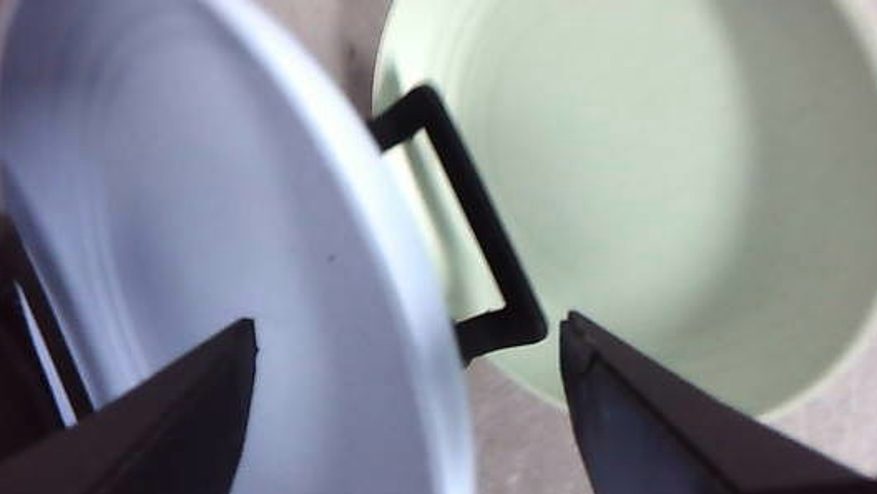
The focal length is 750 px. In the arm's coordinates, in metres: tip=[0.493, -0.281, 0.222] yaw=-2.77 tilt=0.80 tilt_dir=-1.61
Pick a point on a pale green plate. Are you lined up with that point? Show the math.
Pale green plate: at (675, 95)
Where the gripper would land if lowered straight down: (281, 411)
Error right in the picture ≈ 0.114 m
Error up in the picture ≈ 0.098 m
Picture right, in the arm's axes = (cos(yaw), sin(yaw)) = (cos(-2.77), sin(-2.77)) = (-0.932, -0.363)
Picture up, in the arm's axes = (-sin(yaw), cos(yaw)) = (0.363, -0.932)
Move = error right × picture right + error up × picture up = 0.114 × (-0.932, -0.363) + 0.098 × (0.363, -0.932) = (-0.071, -0.133) m
Goal = tip + move = (0.493, -0.281) + (-0.071, -0.133) = (0.422, -0.414) m
Distance to move = √((-0.071)² + (-0.133)²) = 0.151 m
Lined up (within 0.02 m)? 0.151 ≥ 0.02, so no
